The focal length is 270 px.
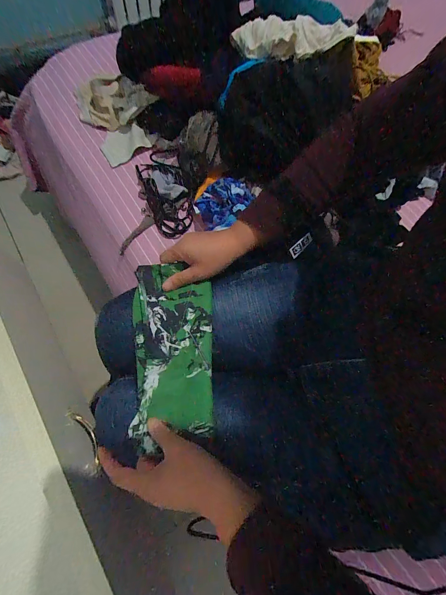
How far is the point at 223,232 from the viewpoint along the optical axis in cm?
37.7

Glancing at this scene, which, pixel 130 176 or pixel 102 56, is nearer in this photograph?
pixel 130 176

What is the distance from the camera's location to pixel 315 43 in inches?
16.44

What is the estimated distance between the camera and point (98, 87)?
581 mm

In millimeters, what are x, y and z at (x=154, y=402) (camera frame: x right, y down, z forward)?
(-86, 130, 338)

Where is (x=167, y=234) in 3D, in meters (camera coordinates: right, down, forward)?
(-0.113, -0.127, 0.549)

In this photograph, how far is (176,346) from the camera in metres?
0.36

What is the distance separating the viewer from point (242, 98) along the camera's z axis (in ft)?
1.56

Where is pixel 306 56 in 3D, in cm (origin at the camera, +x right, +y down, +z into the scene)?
(12.9, -37.2, 42.1)

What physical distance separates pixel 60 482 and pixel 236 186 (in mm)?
550

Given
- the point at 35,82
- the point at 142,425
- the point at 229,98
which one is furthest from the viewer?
the point at 35,82

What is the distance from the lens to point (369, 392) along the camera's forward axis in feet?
1.10

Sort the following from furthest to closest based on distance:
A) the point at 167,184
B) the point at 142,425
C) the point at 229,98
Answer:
the point at 167,184 → the point at 229,98 → the point at 142,425

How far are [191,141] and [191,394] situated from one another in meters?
0.46

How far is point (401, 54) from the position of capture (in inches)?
32.31

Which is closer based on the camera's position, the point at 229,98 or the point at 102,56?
the point at 229,98

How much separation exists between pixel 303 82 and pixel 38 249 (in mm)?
1306

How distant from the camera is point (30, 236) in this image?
4.036 ft

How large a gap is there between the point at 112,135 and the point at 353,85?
1.658ft

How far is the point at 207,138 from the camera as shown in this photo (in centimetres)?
52.0

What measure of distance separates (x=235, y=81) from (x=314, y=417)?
1.756ft

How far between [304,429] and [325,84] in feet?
1.76

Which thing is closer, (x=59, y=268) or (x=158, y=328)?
(x=158, y=328)
